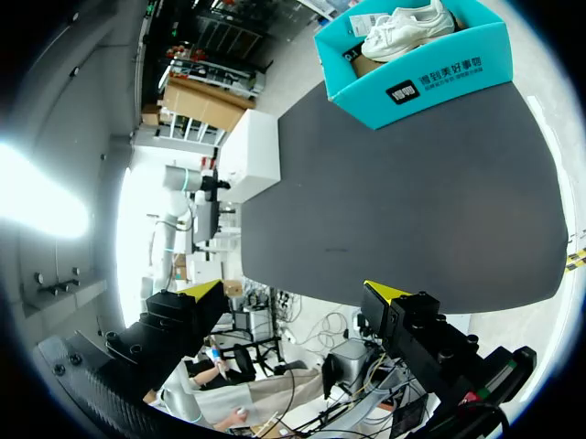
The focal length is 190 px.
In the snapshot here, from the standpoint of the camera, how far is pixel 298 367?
5.039ft

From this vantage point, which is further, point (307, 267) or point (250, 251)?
point (250, 251)

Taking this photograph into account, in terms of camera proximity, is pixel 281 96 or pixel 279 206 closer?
pixel 279 206

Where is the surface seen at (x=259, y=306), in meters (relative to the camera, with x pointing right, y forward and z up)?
(-0.395, 1.990, -1.024)

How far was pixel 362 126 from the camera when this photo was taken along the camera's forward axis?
43.4cm

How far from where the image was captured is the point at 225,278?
358.2cm

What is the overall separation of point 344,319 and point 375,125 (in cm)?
136.9

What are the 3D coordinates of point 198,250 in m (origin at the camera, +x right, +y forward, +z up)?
(-1.566, 2.846, -0.557)

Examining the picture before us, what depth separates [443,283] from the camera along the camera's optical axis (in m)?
0.261

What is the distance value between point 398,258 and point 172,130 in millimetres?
5211

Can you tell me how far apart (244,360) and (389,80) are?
259.5cm

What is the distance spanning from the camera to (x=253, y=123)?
0.686 meters

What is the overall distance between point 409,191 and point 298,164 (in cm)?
38.8

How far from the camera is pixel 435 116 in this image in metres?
0.278

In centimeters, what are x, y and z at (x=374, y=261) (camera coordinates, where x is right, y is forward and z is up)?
(17.4, 39.3, -9.9)

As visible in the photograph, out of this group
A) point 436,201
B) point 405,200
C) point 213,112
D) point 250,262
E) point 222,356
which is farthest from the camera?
point 213,112

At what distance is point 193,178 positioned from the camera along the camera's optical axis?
2.350 ft

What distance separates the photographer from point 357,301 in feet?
1.353

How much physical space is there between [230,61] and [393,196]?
4.135m

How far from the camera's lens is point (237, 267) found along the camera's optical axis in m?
3.080

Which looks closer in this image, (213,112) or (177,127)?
(213,112)

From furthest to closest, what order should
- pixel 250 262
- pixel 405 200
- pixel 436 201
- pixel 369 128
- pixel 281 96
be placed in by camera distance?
pixel 281 96 → pixel 250 262 → pixel 369 128 → pixel 405 200 → pixel 436 201

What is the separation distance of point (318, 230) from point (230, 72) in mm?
3687
